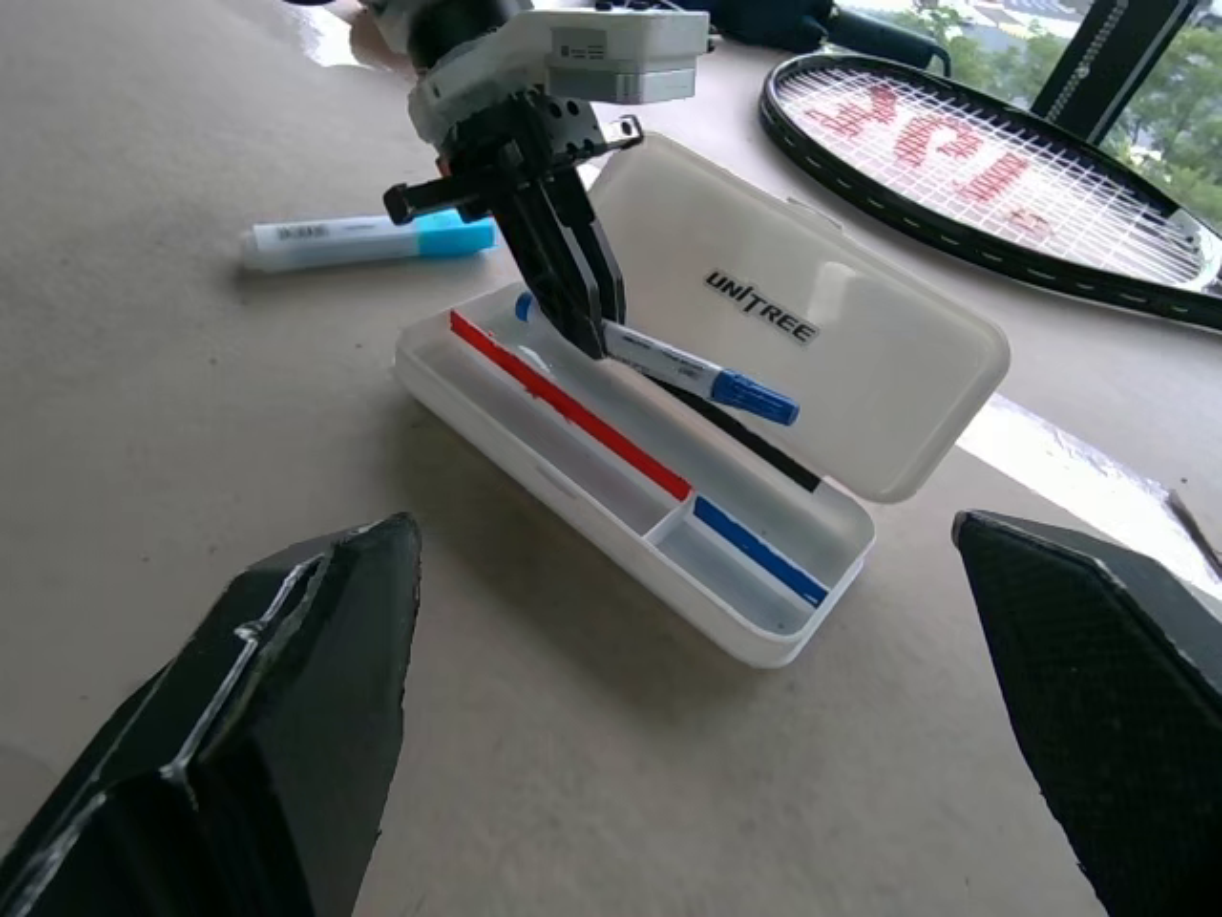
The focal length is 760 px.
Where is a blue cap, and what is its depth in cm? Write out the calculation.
Pixel: (736, 390)
Opposite edges: (715, 383), (798, 412)
Size in the image = sqrt((798 - 715)^2 + (412 - 383)^2) = 88 px
True size ≈ 3.1 cm
Distance from the camera = focal length * true size / size in the image = 760 * 3.1 / 88 = 26.8 cm
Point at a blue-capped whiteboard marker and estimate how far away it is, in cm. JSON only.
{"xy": [316, 243], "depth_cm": 33.8}
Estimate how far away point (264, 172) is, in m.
0.394
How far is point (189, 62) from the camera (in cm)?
45.8
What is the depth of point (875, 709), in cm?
25.2
